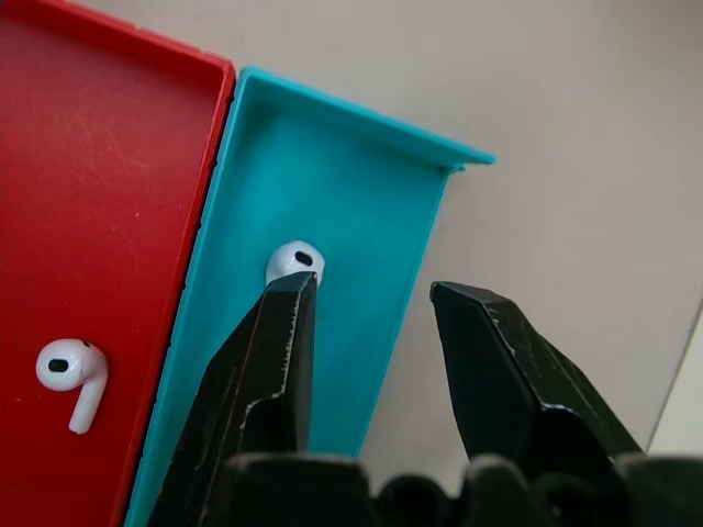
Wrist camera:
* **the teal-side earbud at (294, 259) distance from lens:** 0.136 m.
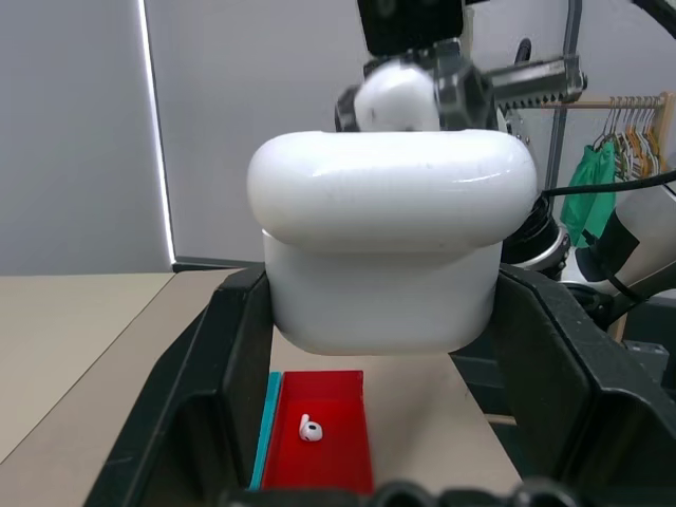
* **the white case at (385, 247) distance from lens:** 0.077 m.
